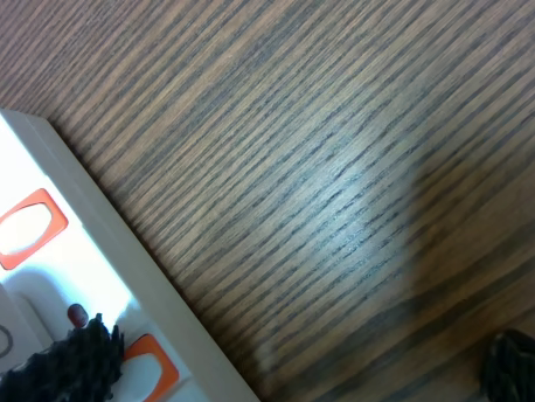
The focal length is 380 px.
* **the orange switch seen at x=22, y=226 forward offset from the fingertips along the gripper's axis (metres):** 0.025
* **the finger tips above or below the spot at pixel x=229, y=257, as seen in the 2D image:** below
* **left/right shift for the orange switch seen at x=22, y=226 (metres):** left by 0.084
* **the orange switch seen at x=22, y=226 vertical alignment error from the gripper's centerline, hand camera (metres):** up by 0.021
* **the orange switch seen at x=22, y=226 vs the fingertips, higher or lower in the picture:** higher
